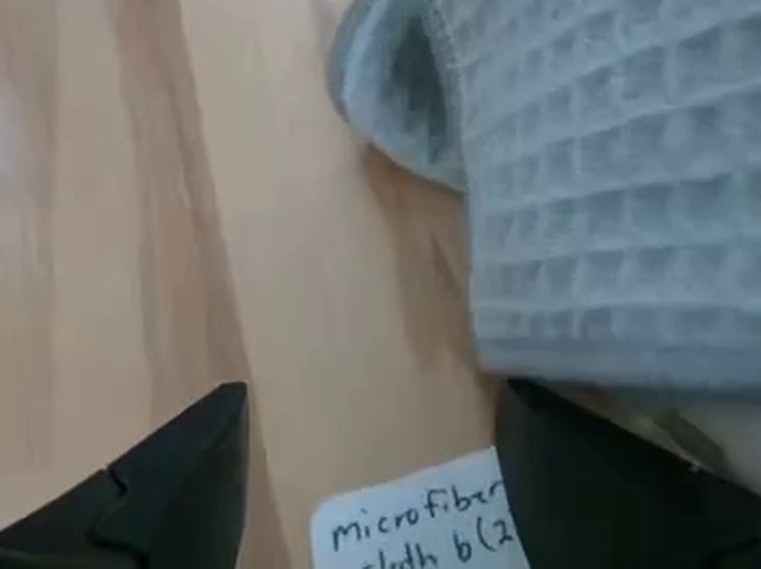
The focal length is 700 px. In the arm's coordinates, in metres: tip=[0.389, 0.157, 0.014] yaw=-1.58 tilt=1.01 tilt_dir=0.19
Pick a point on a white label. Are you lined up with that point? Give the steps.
White label: at (441, 557)
Where the gripper would land if lowered straight down: (404, 470)
Gap right in the image ~ 0.005 m
Gap up in the image ~ -0.016 m
Image right, in the arm's axes = (cos(yaw), sin(yaw)) = (cos(-1.58), sin(-1.58)) = (-0.009, -1.000)
Image up, in the arm's axes = (-sin(yaw), cos(yaw)) = (1.000, -0.009)
Move = gap right * image right + gap up * image up = 0.005 * (-0.009, -1.000) + (-0.016) * (1.000, -0.009) = (-0.016, -0.005) m
Target = tip + move = (0.389, 0.157) + (-0.016, -0.005) = (0.373, 0.152) m
Distance to move = sqrt((-0.016)**2 + (-0.005)**2) = 0.017 m
Lined up (within 0.02 m)? 0.017 < 0.02, so yes
